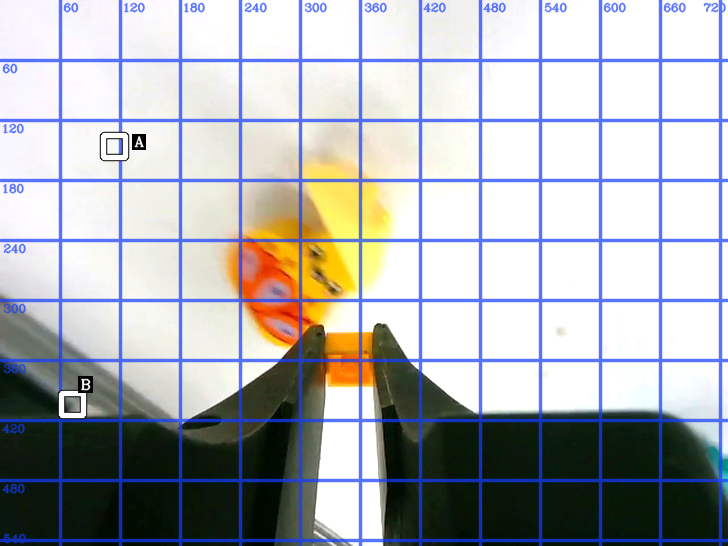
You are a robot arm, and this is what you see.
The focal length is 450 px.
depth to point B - 31 centimetres.
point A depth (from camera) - 24 centimetres.
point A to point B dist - 19 centimetres.
